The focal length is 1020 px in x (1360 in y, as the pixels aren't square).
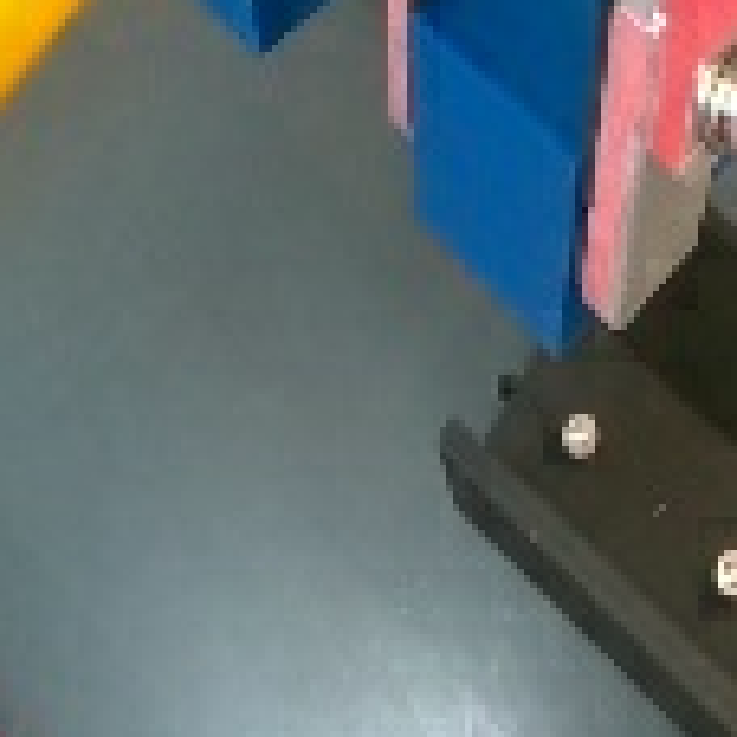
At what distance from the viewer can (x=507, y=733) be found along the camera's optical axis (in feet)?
0.907

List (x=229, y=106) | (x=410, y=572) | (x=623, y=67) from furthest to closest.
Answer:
(x=229, y=106), (x=410, y=572), (x=623, y=67)

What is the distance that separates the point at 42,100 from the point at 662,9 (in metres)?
0.286

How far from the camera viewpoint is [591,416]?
0.289 metres

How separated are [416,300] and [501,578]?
0.070m

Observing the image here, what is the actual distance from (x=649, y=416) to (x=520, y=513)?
6.4 centimetres

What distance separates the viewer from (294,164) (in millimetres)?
333

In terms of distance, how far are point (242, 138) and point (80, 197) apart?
0.055 m

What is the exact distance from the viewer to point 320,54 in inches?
13.47

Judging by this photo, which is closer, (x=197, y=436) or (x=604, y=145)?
(x=604, y=145)

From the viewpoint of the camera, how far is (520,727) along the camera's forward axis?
0.276m

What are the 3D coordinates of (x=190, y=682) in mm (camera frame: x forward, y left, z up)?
(295, 50, -67)

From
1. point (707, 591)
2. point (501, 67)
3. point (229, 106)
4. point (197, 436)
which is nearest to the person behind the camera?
point (501, 67)

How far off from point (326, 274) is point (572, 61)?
0.611 feet

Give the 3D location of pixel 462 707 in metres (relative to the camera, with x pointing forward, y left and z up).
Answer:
(0.280, -0.026, -0.071)

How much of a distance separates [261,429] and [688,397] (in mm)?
127

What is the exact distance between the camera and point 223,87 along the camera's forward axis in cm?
34.5

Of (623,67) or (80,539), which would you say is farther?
(80,539)

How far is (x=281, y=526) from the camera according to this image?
0.303m

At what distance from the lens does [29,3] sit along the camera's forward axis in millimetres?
346

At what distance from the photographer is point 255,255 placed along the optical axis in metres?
0.327

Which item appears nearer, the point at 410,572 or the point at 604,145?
the point at 604,145

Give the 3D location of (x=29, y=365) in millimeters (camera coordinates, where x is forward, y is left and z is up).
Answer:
(330, 106, 1)
